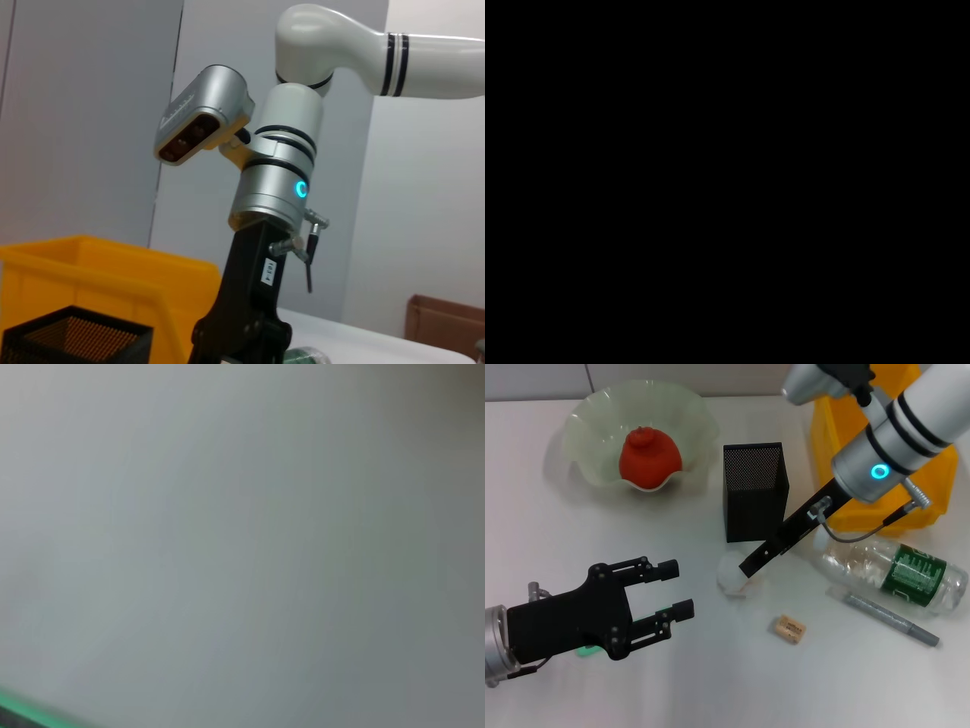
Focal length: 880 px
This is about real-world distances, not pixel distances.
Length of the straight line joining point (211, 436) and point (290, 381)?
0.036 m.
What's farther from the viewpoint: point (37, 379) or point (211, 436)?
Point (37, 379).
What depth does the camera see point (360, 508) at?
0.303 m.
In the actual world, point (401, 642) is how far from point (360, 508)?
0.051 m.
